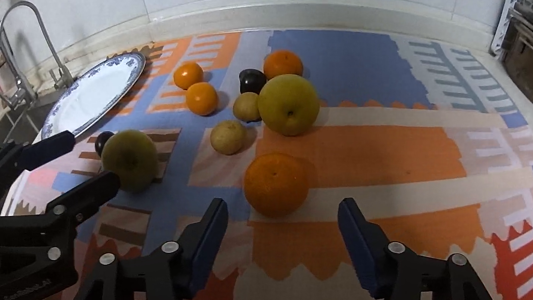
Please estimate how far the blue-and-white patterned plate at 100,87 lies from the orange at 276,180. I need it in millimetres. Roughly 344 mm.
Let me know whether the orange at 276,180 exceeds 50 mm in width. No.
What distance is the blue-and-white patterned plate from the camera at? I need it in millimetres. I'd say 277 mm.
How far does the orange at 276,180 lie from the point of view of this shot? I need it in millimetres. Roughly 128 mm.
